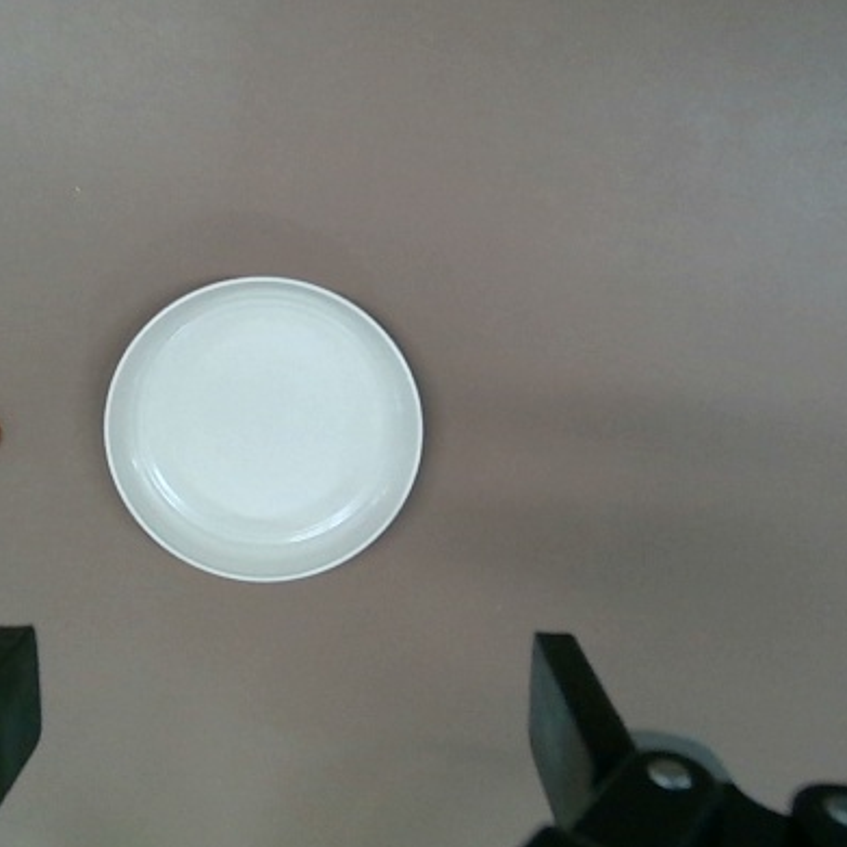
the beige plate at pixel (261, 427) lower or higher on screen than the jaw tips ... higher
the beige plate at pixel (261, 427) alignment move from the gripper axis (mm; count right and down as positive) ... -42, 38
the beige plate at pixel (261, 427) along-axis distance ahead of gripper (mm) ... 380
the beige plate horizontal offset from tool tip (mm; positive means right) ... -42
